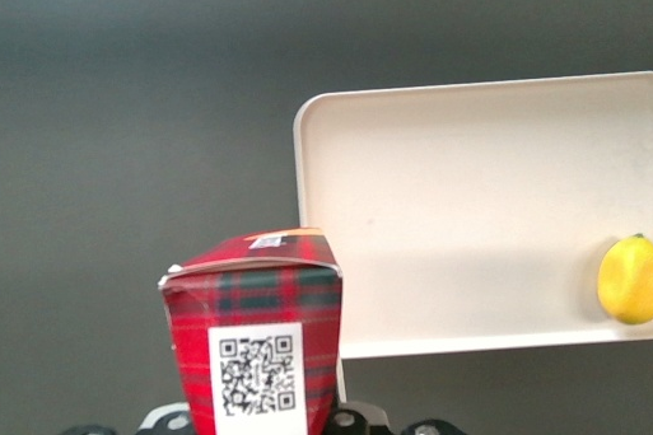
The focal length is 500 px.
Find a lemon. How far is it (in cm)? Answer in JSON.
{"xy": [633, 277], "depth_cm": 46.2}
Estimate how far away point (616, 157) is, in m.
0.489
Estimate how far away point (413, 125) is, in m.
0.489
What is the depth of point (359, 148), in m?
0.492
